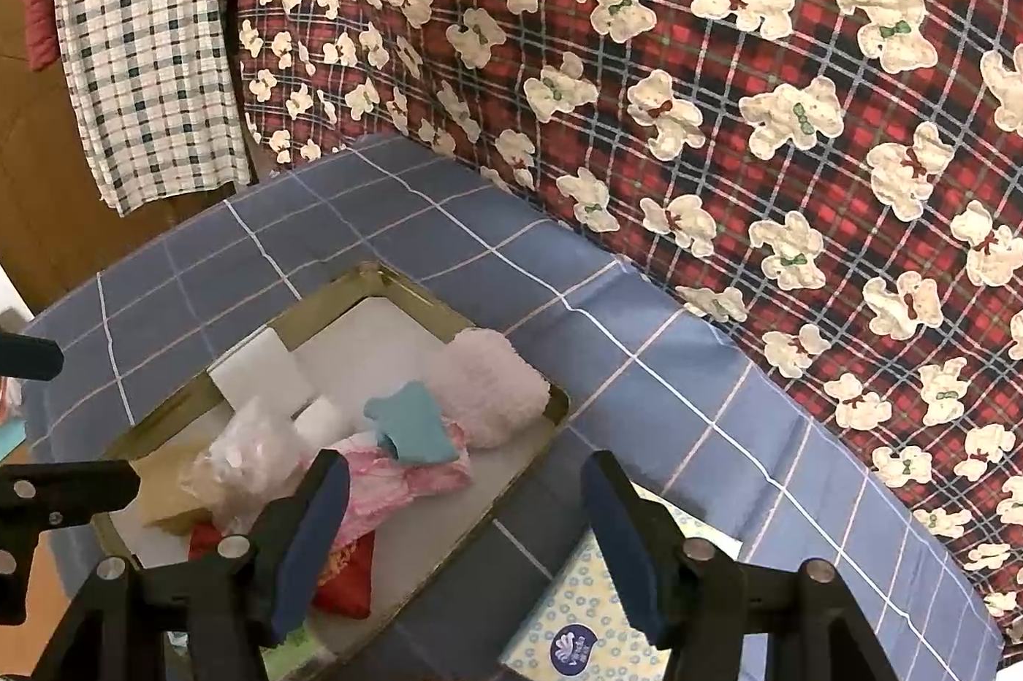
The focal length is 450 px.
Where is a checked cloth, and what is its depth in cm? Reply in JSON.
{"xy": [145, 22], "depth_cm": 55.2}
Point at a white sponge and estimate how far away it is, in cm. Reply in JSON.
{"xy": [258, 376], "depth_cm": 27.3}
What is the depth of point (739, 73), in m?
0.229
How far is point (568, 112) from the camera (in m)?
0.367
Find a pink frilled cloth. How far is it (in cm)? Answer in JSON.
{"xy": [386, 489], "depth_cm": 22.1}
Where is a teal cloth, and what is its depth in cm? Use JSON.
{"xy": [415, 423], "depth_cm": 23.7}
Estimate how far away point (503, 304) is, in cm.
39.5
